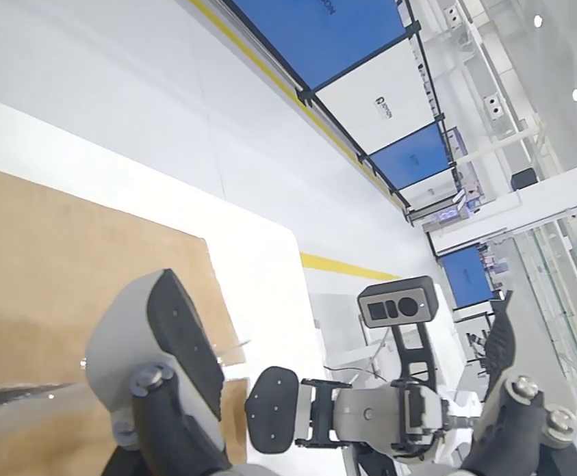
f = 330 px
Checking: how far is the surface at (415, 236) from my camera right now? 556 cm.
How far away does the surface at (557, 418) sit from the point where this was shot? 6 cm.
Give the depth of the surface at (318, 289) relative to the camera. 220 cm.
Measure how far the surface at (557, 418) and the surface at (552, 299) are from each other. 709 cm.
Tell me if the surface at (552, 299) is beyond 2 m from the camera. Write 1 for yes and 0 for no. 1
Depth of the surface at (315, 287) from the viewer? 218 cm.
